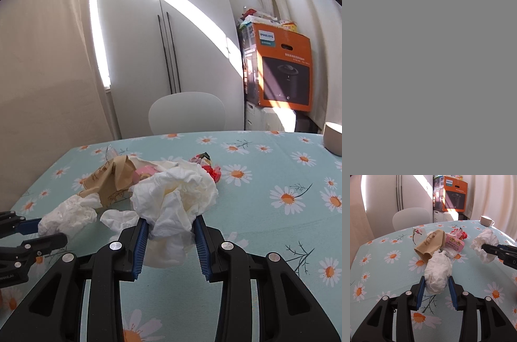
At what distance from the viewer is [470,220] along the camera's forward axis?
553 mm

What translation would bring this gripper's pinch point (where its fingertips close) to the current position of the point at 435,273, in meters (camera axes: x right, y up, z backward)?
(-0.001, 0.015, 0.023)

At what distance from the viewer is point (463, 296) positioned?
69mm

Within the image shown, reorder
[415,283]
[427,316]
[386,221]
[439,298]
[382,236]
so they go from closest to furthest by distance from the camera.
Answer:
[427,316], [439,298], [415,283], [382,236], [386,221]

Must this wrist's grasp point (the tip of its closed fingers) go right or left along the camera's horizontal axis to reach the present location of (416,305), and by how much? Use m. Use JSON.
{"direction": "left", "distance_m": 0.021}

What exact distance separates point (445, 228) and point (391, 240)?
0.270 meters

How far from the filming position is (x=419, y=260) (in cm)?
21.8

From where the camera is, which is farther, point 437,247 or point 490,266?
point 490,266

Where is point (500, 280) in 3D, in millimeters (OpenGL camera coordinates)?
(187, -61, -154)

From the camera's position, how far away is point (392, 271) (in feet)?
0.616

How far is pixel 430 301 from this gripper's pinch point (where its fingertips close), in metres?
0.048

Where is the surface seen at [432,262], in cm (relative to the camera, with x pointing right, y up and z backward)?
(-0.1, -0.6, -11.6)

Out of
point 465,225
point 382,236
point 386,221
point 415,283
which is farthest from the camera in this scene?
point 386,221

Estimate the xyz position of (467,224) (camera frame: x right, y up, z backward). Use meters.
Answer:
(0.222, 0.223, -0.455)

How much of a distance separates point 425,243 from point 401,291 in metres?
0.119

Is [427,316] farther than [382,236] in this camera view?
No

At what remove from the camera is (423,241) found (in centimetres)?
17.9

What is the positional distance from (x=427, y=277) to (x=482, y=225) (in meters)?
0.615

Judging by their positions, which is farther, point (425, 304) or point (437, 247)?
point (437, 247)

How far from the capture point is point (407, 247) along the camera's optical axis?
0.265m

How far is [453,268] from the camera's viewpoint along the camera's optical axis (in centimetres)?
19.4

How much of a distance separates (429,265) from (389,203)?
3.681 feet

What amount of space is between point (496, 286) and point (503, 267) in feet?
0.321

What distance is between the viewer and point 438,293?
108 millimetres

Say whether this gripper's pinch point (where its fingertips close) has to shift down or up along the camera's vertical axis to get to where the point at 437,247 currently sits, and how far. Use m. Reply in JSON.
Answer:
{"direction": "up", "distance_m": 0.059}

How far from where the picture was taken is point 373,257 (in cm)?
22.7

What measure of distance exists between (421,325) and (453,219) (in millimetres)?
1206
